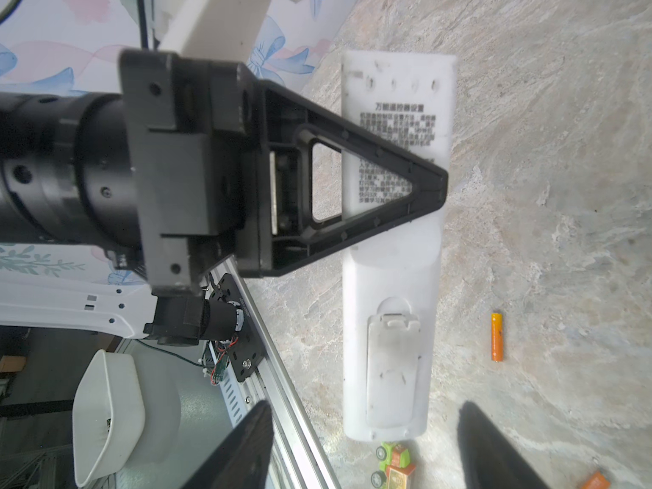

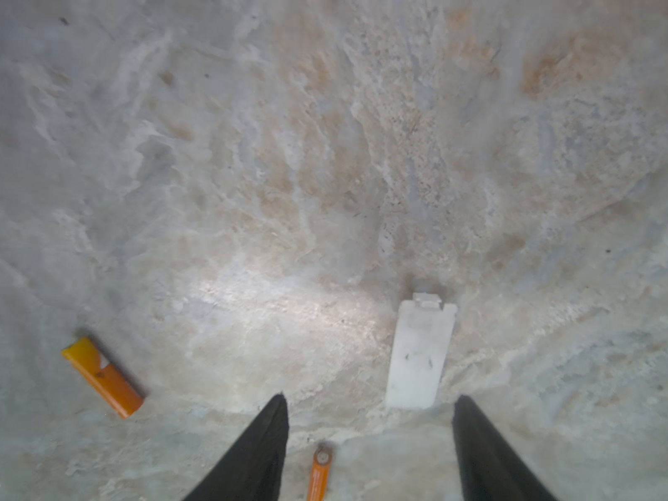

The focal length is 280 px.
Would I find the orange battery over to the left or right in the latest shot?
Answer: left
